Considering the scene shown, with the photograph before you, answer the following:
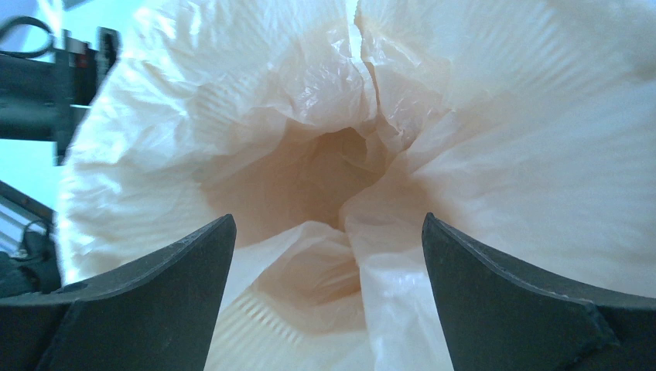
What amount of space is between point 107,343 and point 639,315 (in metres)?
0.09

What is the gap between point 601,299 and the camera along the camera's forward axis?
2.43 inches

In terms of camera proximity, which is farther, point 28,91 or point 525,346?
point 28,91

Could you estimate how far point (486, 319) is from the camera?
0.292 feet

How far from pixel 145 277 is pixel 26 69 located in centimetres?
24.0

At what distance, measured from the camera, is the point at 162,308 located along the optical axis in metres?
0.09

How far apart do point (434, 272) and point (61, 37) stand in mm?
276

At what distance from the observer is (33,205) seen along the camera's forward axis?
1.798 feet

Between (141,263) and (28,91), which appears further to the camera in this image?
(28,91)

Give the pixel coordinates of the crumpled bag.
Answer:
(325, 100)

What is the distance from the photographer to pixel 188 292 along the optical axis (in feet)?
0.33

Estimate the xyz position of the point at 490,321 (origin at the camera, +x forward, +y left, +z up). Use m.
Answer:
(0.087, -0.042, -0.035)

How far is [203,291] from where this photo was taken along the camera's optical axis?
112mm

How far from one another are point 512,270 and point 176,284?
91 millimetres

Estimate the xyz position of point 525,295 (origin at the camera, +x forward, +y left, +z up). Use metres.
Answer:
(0.072, -0.042, -0.024)

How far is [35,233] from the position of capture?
21.07 inches

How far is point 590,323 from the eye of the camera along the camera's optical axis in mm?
54

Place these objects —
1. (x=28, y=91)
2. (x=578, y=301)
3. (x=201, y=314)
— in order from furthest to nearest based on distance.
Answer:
(x=28, y=91)
(x=201, y=314)
(x=578, y=301)
